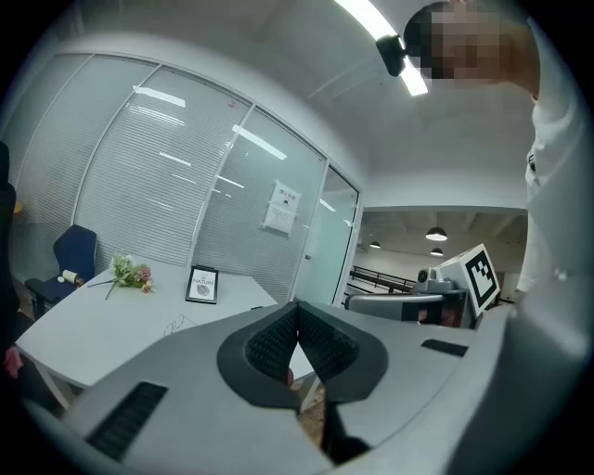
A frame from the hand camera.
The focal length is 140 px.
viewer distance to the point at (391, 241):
4.5 meters
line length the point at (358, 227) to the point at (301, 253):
1.3 meters
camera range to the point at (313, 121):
1.6 meters
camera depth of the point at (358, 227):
2.4 meters
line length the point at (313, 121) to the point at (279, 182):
1.1 meters
